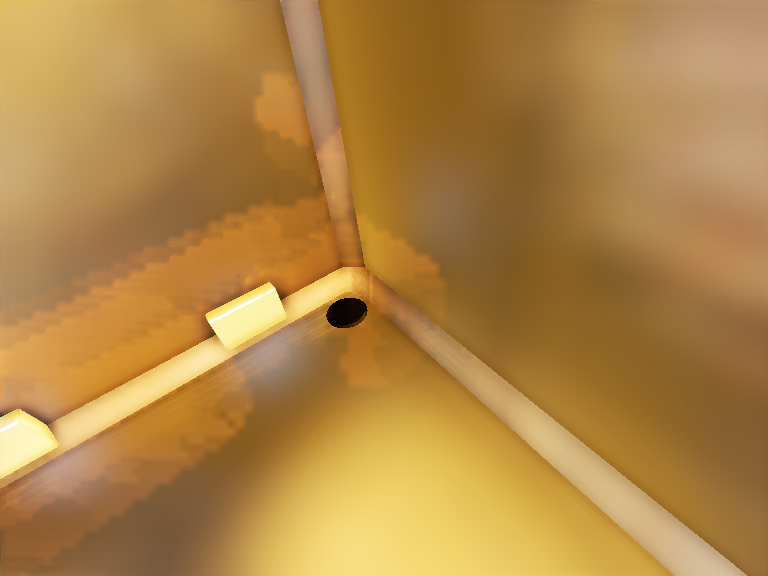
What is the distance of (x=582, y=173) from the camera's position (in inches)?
2.44

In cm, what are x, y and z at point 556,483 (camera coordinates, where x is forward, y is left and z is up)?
(9.8, -5.0, -5.6)

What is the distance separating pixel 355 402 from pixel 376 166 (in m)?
0.083

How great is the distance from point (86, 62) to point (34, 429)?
114 mm

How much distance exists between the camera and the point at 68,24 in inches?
3.06

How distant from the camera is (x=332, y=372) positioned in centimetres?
13.3

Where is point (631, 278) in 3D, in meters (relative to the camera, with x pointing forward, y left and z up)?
(0.064, -0.046, 0.002)

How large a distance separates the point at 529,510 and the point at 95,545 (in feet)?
0.406

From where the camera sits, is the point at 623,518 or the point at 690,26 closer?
the point at 690,26

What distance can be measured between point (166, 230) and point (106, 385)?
0.064 meters

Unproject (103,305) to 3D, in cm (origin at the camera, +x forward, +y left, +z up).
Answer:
(11.1, 9.1, -0.6)

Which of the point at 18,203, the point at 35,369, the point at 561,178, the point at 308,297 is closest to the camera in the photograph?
the point at 561,178

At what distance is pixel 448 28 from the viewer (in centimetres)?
6.9

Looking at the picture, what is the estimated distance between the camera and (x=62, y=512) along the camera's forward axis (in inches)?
4.16

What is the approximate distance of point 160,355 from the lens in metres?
0.132

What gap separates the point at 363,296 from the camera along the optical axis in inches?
6.40

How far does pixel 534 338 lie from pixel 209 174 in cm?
11.2

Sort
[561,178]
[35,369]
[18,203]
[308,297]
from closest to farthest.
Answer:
[561,178], [18,203], [35,369], [308,297]

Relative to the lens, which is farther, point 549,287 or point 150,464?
point 150,464

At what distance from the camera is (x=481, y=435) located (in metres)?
0.110

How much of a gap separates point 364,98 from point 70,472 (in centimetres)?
15.5

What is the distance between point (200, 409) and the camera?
0.417 feet

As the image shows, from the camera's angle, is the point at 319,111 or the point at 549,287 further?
the point at 319,111
